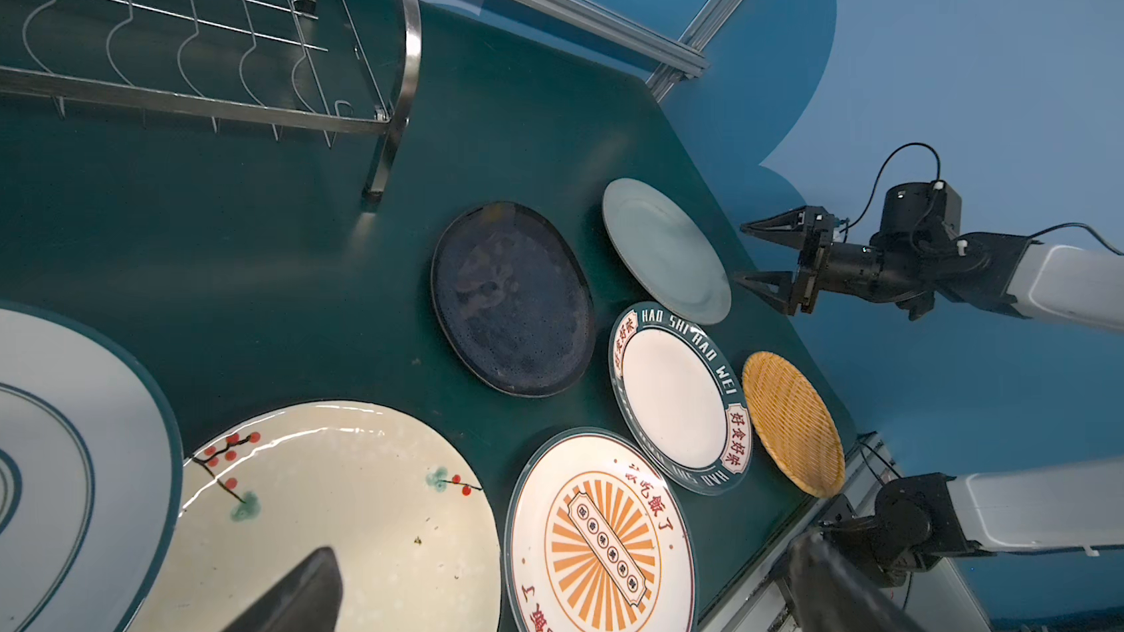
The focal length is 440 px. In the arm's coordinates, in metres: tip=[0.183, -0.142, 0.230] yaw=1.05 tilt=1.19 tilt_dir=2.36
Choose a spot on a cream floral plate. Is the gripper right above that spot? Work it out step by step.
Cream floral plate: at (351, 507)
Where the gripper would land: (339, 626)
Offset right in the image ≈ -0.010 m (measured in the arm's xy plane; from this camera angle, the point appears right of the landing spot)
Offset up in the image ≈ 0.054 m
Image right, in the arm's axes = (cos(yaw), sin(yaw)) = (cos(1.05), sin(1.05)) = (0.498, 0.867)
Image up, in the arm's axes = (-sin(yaw), cos(yaw)) = (-0.867, 0.498)
Move = offset right × image right + offset up × image up = -0.010 × (0.498, 0.867) + 0.054 × (-0.867, 0.498) = (-0.052, 0.018) m
New position = tip + move = (0.183, -0.142) + (-0.052, 0.018) = (0.131, -0.124) m
Length of the move = √((-0.052)² + 0.018²) = 0.055 m
Lined up (within 0.02 m)? 0.055 ≥ 0.02, so no
